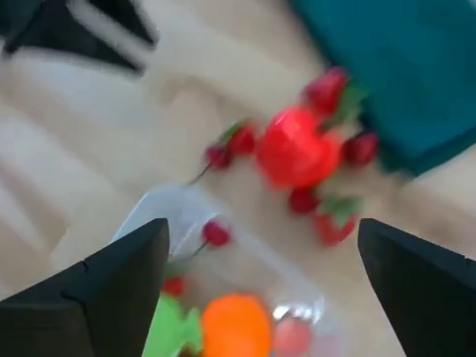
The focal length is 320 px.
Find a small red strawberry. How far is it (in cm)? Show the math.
Pixel: (359, 149)
Opposite edges: (360, 134), (360, 166)
Size in the image = 166 - 134 = 32 px
Physical size ≈ 2.3 cm
Distance = focal length · physical size / size in the image = 320 · 2.3 / 32 = 23.0 cm
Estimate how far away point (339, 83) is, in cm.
23.6
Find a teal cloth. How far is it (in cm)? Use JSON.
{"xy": [452, 82], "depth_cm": 23.1}
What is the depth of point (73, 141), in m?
0.32
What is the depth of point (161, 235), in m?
0.09
